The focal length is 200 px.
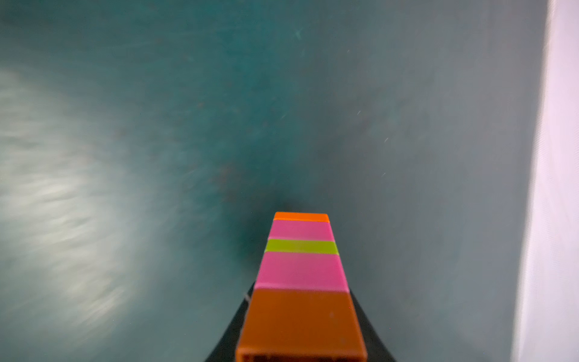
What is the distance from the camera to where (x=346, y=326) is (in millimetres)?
56

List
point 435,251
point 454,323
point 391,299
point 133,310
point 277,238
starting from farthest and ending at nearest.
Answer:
1. point 454,323
2. point 435,251
3. point 391,299
4. point 133,310
5. point 277,238

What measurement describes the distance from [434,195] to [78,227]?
0.945 feet

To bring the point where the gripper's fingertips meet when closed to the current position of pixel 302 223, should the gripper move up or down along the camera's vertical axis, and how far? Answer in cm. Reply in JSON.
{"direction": "up", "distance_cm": 2.7}

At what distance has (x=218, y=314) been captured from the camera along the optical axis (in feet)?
0.448

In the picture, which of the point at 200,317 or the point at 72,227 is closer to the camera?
the point at 72,227

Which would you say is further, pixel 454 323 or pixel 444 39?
pixel 454 323

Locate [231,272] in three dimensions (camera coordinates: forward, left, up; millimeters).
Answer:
(136, 43, -60)

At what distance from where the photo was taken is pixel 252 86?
0.124 metres

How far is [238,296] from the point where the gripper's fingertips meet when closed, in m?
0.067

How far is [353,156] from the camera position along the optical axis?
0.547 feet

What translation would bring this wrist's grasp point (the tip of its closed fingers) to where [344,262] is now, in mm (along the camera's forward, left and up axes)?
(86, -43, -20)

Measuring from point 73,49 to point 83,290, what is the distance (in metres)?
0.107

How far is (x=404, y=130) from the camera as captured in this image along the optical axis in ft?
0.618

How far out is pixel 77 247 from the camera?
99 millimetres

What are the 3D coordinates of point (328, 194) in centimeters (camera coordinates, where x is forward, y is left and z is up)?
(16.1, -2.6, -1.3)

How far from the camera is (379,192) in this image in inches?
7.34

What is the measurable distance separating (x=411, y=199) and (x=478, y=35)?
17.9 centimetres

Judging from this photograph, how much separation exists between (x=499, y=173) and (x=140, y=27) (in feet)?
1.365

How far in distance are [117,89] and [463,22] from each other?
0.959 ft

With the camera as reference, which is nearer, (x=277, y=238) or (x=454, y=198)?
(x=277, y=238)

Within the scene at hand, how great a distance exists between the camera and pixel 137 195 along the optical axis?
0.350 ft

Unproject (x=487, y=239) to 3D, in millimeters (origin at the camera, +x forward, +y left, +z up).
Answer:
(305, -288, -89)

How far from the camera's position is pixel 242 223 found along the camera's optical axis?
0.134 meters

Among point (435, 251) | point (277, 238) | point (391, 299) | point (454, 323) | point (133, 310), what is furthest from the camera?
point (454, 323)

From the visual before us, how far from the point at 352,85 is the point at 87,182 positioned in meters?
0.168

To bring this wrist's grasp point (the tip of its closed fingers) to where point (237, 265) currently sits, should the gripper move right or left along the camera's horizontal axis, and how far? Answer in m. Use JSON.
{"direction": "left", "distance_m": 0.040}
